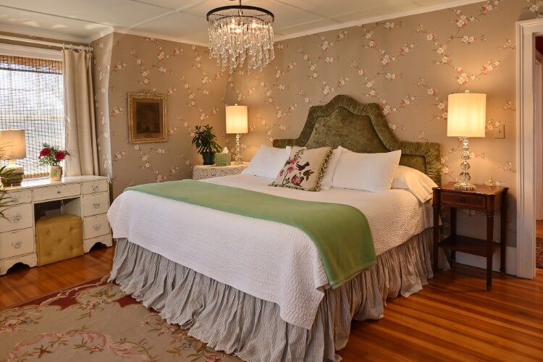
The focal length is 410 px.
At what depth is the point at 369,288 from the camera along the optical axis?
2.73 metres

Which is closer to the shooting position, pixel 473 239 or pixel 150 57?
pixel 473 239

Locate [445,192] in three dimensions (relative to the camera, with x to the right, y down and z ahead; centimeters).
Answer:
(143, 9, 338)

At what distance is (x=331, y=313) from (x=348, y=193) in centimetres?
129

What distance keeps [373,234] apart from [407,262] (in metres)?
0.70

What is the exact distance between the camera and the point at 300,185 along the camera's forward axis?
3578 mm

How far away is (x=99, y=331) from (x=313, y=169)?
2.06 metres

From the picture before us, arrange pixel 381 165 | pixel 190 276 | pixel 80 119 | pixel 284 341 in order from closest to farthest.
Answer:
pixel 284 341, pixel 190 276, pixel 381 165, pixel 80 119

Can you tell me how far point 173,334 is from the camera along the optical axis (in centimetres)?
262

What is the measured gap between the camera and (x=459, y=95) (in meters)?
3.31

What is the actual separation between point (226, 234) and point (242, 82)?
11.1ft

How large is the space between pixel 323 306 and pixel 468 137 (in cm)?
229

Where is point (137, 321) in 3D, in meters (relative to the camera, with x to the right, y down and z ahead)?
(-0.91, 0.95, 2.80)

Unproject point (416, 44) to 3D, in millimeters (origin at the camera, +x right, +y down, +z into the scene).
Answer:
(1358, -1276, 3844)

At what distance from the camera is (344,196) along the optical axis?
3229mm

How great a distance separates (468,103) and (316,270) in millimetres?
2066

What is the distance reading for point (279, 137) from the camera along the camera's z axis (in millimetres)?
5094

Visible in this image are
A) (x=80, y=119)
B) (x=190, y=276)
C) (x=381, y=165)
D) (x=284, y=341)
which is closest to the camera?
(x=284, y=341)

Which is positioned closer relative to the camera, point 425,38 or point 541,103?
point 425,38

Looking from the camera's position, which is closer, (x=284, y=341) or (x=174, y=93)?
(x=284, y=341)

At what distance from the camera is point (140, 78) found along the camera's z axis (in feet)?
15.4

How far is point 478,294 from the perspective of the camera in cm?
315

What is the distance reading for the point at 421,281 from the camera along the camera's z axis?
131 inches
